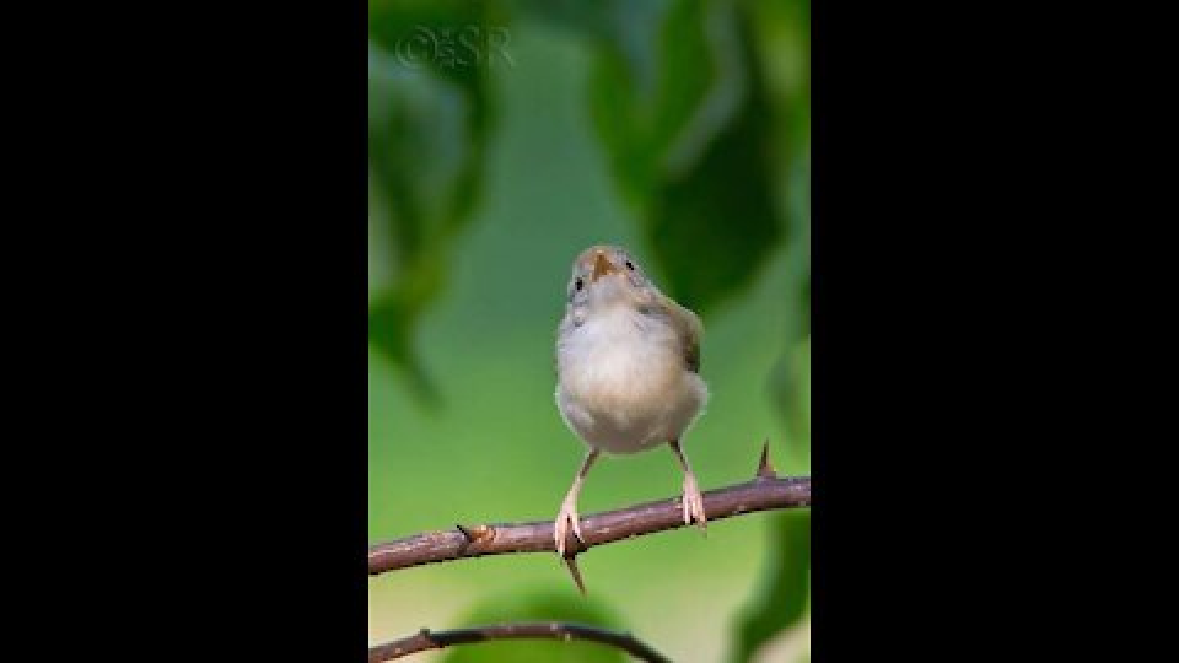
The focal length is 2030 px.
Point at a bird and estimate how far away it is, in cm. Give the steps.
Pixel: (625, 374)
Endpoints: (583, 590), (620, 246)
Span in the image = sqrt((620 - 583)**2 + (590 - 246)**2) = 346 px
Actual span ~ 8.5 cm
Depth = focal length * actual span / span in the image = 2030 * 8.5 / 346 = 49.9 cm
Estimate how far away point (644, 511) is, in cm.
47.3
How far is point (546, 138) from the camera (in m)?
0.436
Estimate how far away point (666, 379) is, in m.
0.499
